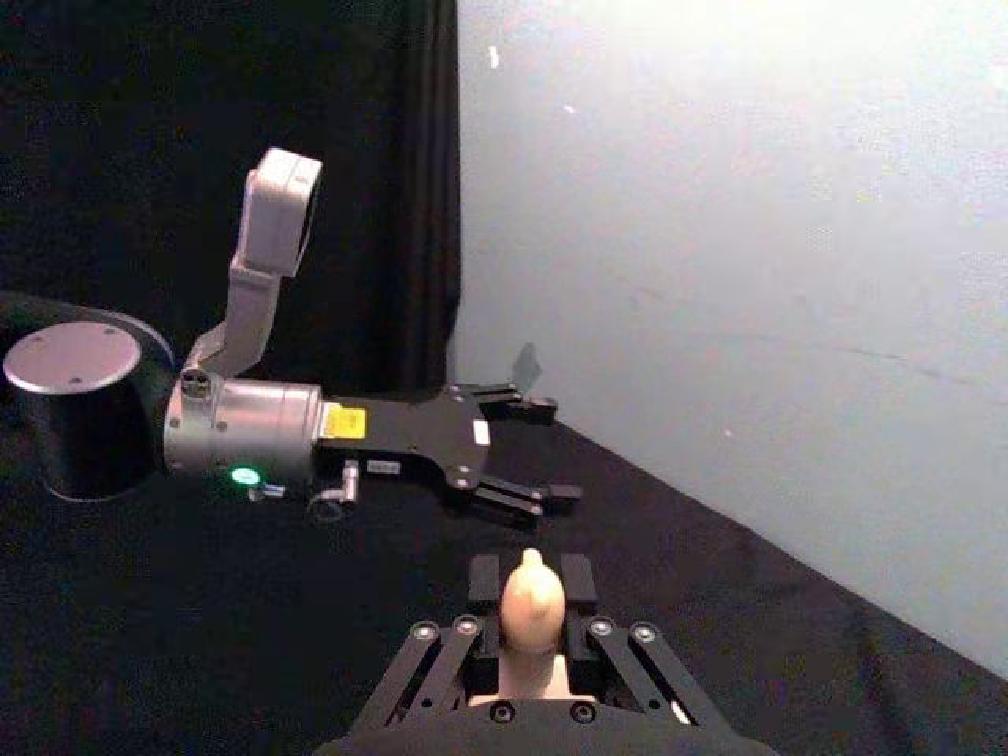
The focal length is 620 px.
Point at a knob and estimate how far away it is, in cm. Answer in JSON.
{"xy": [534, 605], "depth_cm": 14.2}
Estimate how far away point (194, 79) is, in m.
0.793
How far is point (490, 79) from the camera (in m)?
0.852
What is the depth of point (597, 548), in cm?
50.0
